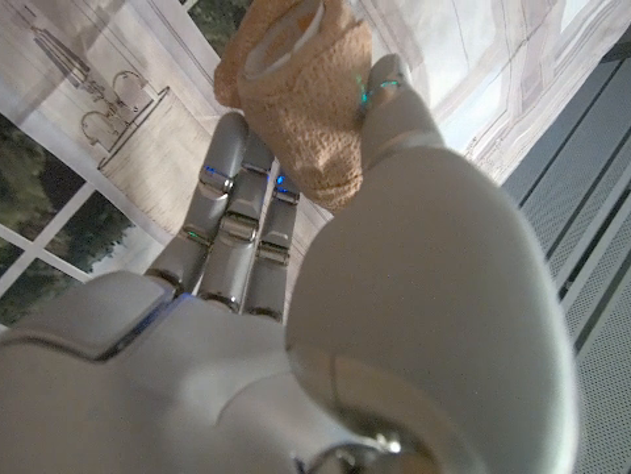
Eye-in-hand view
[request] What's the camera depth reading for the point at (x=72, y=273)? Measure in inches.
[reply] 11.9 inches
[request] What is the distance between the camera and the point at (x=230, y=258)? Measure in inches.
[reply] 4.4 inches
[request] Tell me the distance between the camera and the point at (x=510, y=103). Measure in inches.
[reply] 22.7 inches
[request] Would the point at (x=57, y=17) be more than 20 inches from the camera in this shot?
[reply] No
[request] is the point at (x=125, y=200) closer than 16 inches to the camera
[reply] Yes
